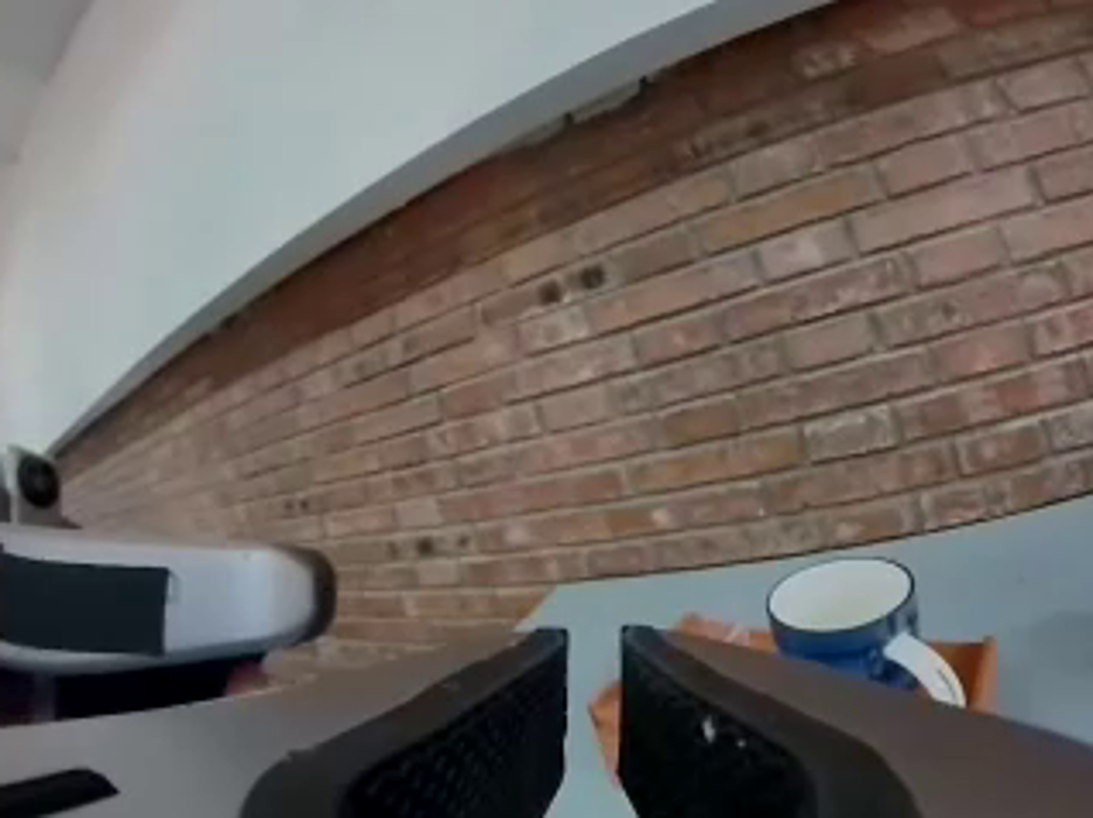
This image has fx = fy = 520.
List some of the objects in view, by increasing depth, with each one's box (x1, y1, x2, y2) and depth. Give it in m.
- blue and white cup: [766, 557, 966, 708], 0.219 m
- orange cloth: [591, 612, 997, 777], 0.245 m

